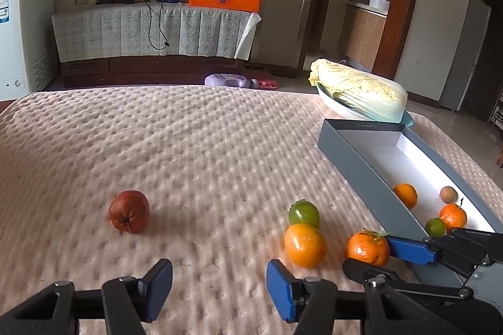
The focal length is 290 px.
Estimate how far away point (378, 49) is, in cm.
219.1
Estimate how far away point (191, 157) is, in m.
0.320
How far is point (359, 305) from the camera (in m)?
0.087
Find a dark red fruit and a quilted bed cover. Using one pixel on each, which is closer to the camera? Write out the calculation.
Dark red fruit: at (129, 211), depth ~ 21.5 cm
Quilted bed cover: at (221, 162), depth ~ 31.9 cm
Depths: 21.5 < 31.9
Closer to the camera: dark red fruit
